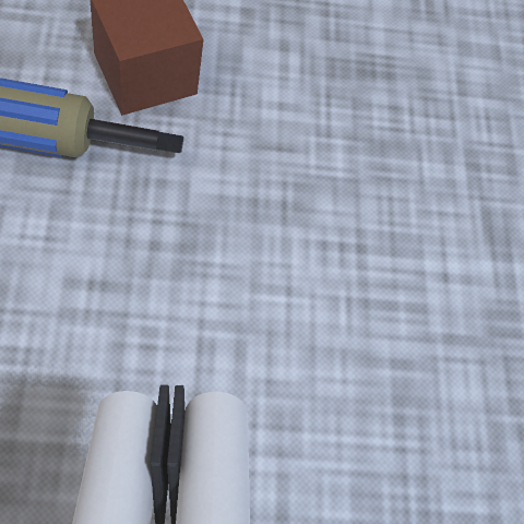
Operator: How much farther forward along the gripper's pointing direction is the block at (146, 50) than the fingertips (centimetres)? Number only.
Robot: 18.8
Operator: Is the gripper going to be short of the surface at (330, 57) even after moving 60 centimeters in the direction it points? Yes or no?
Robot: No
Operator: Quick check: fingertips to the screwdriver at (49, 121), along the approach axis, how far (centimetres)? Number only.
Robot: 16.8
